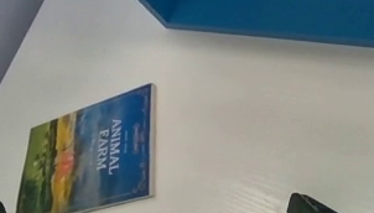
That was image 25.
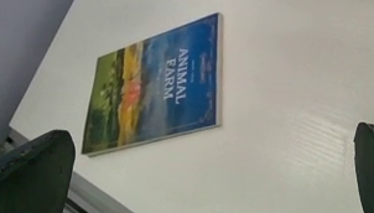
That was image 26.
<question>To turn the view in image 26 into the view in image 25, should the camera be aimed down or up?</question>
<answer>up</answer>
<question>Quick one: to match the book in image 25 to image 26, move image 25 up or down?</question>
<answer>up</answer>
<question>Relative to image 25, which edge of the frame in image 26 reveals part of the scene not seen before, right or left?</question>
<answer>left</answer>
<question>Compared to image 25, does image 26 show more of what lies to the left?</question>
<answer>yes</answer>
